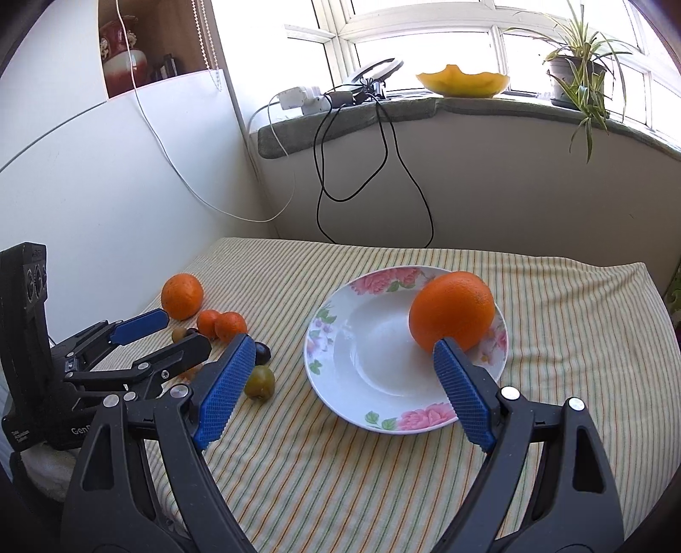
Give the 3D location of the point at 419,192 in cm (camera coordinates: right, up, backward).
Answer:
(15.0, 14.9, -48.0)

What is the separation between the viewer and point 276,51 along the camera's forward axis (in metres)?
0.559

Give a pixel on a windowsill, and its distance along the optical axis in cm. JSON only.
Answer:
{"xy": [469, 106], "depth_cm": 33.8}

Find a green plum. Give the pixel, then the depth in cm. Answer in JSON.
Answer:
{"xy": [259, 382], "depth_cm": 20.4}

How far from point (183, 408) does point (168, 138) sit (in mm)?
532

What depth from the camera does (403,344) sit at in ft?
0.754

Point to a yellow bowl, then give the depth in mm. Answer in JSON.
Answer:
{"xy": [462, 82], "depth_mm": 318}

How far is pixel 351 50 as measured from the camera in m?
0.886

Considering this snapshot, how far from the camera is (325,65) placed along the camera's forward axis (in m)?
0.911

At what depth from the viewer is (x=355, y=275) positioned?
0.332 m

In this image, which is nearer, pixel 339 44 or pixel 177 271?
pixel 177 271

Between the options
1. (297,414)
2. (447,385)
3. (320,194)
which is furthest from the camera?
(320,194)

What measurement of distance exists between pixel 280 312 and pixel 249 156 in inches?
18.45

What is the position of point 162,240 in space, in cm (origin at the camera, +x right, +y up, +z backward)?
(-34.8, 5.5, -41.8)

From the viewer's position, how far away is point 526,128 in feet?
1.025

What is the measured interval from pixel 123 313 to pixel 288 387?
0.369m

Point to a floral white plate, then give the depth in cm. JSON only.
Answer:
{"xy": [341, 375], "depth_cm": 20.5}

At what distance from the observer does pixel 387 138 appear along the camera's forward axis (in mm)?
432

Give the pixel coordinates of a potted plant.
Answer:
(574, 72)

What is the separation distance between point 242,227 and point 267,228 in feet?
0.302

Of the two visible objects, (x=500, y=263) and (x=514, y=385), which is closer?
(x=514, y=385)

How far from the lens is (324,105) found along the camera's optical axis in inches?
18.89
